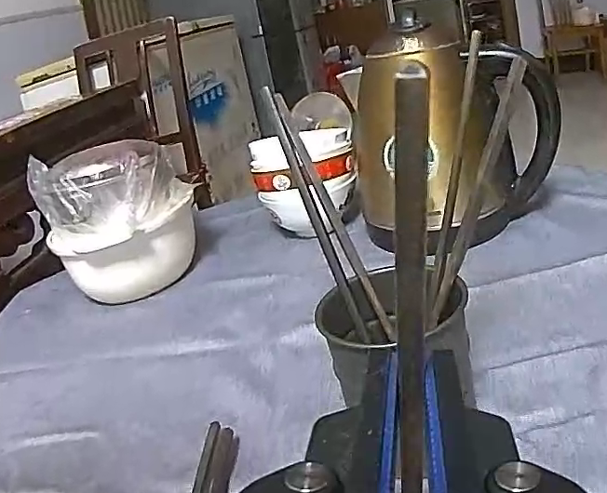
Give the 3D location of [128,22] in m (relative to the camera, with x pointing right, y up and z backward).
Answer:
(-0.979, 1.174, -2.827)

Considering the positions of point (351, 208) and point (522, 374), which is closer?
point (522, 374)

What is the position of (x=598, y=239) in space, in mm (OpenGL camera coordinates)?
(278, 4, -492)

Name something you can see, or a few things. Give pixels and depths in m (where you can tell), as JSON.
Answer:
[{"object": "grey metal utensil cup", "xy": [343, 345], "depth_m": 0.277}, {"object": "dark grey chopstick", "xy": [411, 229]}]

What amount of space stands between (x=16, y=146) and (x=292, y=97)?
2.73 m

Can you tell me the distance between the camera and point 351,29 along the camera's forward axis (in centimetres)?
445.7

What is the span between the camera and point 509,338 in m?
0.40

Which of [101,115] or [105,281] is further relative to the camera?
[101,115]

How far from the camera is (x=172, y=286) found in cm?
62.8

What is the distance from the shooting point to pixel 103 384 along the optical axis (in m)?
0.48

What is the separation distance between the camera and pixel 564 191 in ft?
2.01

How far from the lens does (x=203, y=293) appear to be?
0.60 metres

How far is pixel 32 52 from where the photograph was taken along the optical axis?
6.881 ft

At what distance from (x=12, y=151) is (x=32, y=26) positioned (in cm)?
172.9

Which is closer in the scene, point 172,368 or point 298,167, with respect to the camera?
point 298,167

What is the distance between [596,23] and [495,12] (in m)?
0.97

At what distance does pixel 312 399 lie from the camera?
0.40 metres

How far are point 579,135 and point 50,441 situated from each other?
288.4cm
